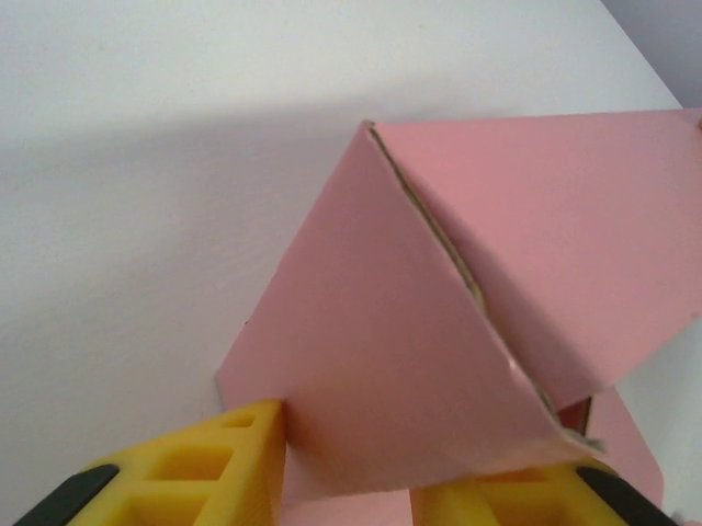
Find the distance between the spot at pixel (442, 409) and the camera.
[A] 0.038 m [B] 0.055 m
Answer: B
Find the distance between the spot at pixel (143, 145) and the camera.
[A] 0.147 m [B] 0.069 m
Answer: A
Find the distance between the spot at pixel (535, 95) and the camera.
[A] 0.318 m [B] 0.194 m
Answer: A
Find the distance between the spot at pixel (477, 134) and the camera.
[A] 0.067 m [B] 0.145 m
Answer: A
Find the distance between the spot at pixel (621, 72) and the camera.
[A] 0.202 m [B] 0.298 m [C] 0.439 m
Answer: C
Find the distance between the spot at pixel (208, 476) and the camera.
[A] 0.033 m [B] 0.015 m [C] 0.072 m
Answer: C
